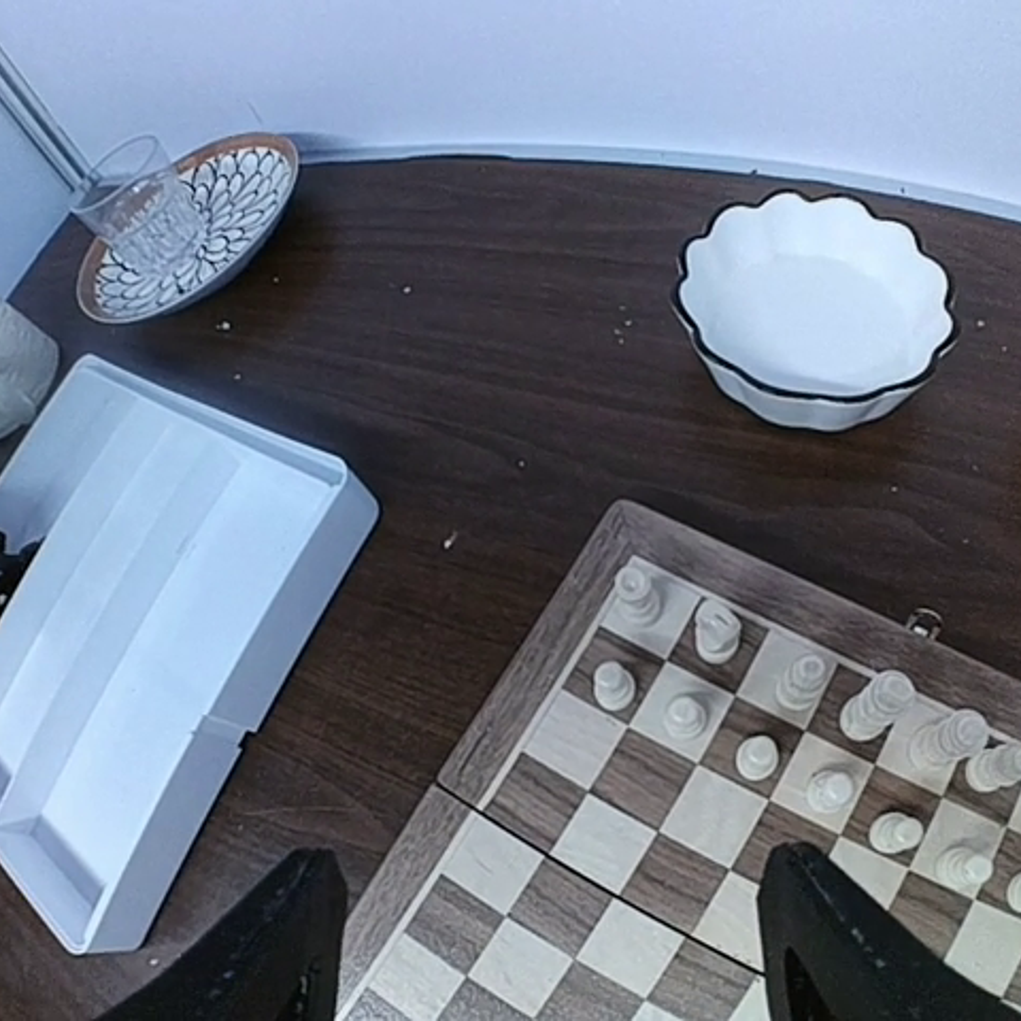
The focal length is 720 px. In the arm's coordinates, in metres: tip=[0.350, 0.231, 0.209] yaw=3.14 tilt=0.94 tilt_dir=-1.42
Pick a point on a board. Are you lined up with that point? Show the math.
Board: at (645, 813)
Where the gripper would land if it went straight down: (649, 875)
Gap right in the picture ≈ -0.001 m
Gap up in the picture ≈ 0.023 m
Picture right, in the arm's axes = (cos(yaw), sin(yaw)) = (cos(3.14), sin(3.14)) = (-1.000, 0.002)
Picture up, in the arm's axes = (-sin(yaw), cos(yaw)) = (-0.002, -1.000)
Move = gap right · picture right + gap up · picture up = -0.001 · (-1.000, 0.002) + 0.023 · (-0.002, -1.000) = (0.001, -0.023) m
Target = tip + move = (0.350, 0.231) + (0.001, -0.023) = (0.351, 0.208) m
Distance to move = √(0.001² + (-0.023)²) = 0.023 m
Lined up (within 0.02 m)? 0.023 ≥ 0.02, so no
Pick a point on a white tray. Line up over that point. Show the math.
White tray: at (205, 532)
Where the gripper would land if it went straight down: (649, 875)
Gap right in the picture ≈ -0.235 m
Gap up in the picture ≈ 0.176 m
Picture right, in the arm's axes = (cos(yaw), sin(yaw)) = (cos(3.14), sin(3.14)) = (-1.000, 0.002)
Picture up, in the arm's axes = (-sin(yaw), cos(yaw)) = (-0.002, -1.000)
Move = gap right · picture right + gap up · picture up = -0.235 · (-1.000, 0.002) + 0.176 · (-0.002, -1.000) = (0.235, -0.176) m
Target = tip + move = (0.350, 0.231) + (0.235, -0.176) = (0.585, 0.055) m
Distance to move = √(0.235² + (-0.176)²) = 0.294 m
Already lined up (within 0.02 m)? 0.294 ≥ 0.02, so no
